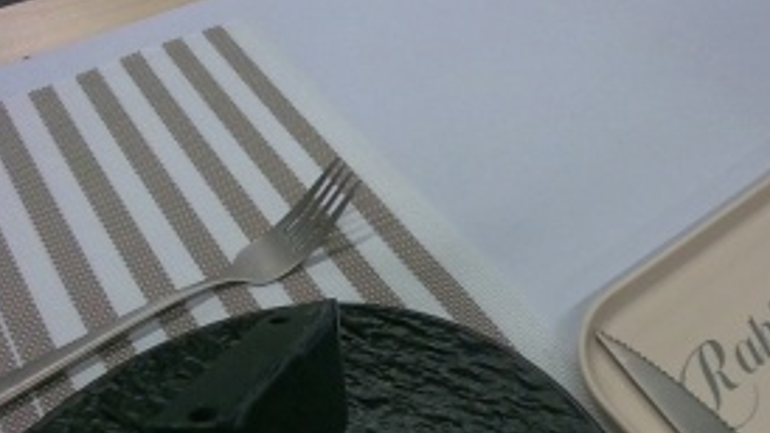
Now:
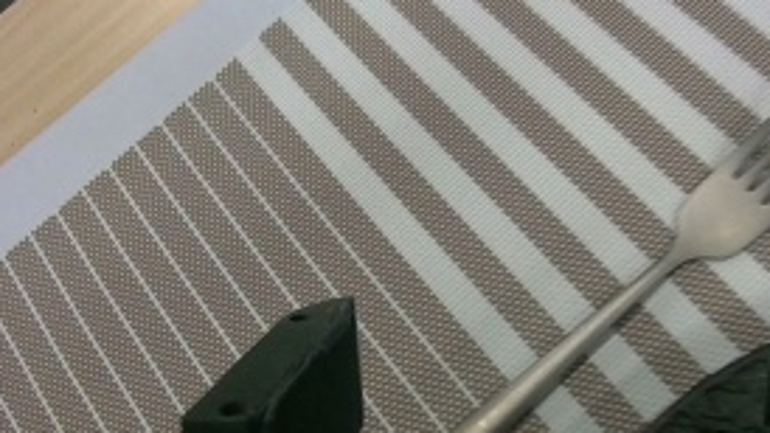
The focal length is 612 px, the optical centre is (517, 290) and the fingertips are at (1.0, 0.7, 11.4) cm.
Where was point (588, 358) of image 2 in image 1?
[128, 337]
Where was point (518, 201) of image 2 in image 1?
[124, 231]
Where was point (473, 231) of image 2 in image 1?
[80, 247]
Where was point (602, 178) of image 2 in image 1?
[194, 224]
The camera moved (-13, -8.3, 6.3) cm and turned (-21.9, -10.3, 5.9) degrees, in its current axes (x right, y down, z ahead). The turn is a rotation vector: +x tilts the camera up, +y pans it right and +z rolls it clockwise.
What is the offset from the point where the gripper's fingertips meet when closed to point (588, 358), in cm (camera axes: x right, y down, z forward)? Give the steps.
Same point in image 1: (128, 337)
Lens distortion: small
Without the rotation = (128, 337) rotated by (21.9, 10.3, -5.9) degrees = (254, 136)
Shift in x = 254 - 588 = -334 px
Pixels from centre = 254 - 517 = -263 px
Depth = (focal length * move right - pixels from centre * move ahead) / shift = (612 * (-13) - (-263) * 6.3) / (-334) = (-7956 - (-1656.9)) / (-334) = -6299.1 / (-334) = 18.9 cm
Right of the camera = (x - centre x) * depth / focal length = (588 - 517) * 18.9 / 612 = 2.2 cm
Down from the camera = (y - centre y) * depth / focal length = (358 - 290) * 18.9 / 612 = 2.1 cm
From the fingertips = (right, down, depth) - fingertips = (2.2, 2.1, 18.9) - (1.0, 0.7, 11.4) = (1.2, 1.4, 7.5) cm
Would the fingertips close on that exact spot? no
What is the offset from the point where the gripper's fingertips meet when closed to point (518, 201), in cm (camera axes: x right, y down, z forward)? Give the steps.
Same point in image 1: (124, 231)
Lens distortion: small
Without the rotation = (124, 231) rotated by (21.9, 10.3, -5.9) degrees = (220, 30)
Shift in x = 220 - 518 = -298 px
Pixels from centre = 220 - 517 = -297 px
Depth = (focal length * move right - pixels from centre * move ahead) / shift = (612 * (-13) - (-297) * 6.3) / (-298) = (-7956 - (-1871.1)) / (-298) = -6084.9 / (-298) = 20.4 cm
Right of the camera = (x - centre x) * depth / focal length = (518 - 517) * 20.4 / 612 = 0.0 cm
Down from the camera = (y - centre y) * depth / focal length = (201 - 290) * 20.4 / 612 = -3.0 cm
From the fingertips = (right, down, depth) - fingertips = (0.0, -3.0, 20.4) - (1.0, 0.7, 11.4) = (-1.0, -3.7, 9.0) cm
Would the fingertips close on that exact spot? no
